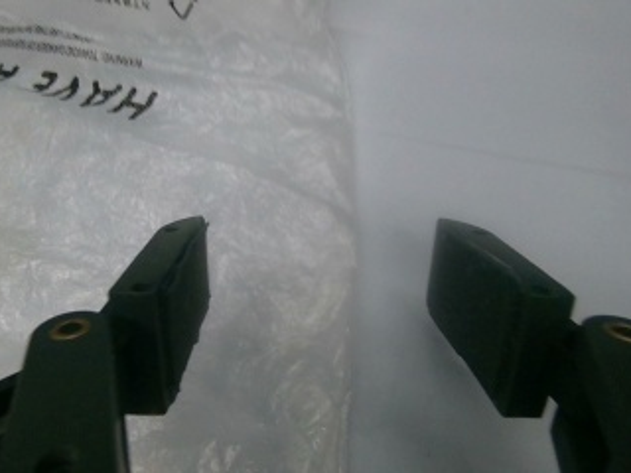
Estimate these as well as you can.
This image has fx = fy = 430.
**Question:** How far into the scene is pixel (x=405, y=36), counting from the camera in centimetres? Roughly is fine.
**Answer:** 19 cm

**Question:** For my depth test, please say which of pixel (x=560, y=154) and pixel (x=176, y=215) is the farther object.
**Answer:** pixel (x=560, y=154)

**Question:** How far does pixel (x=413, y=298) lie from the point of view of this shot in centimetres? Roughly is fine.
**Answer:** 13 cm

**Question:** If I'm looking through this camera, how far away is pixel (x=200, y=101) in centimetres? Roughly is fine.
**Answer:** 15 cm

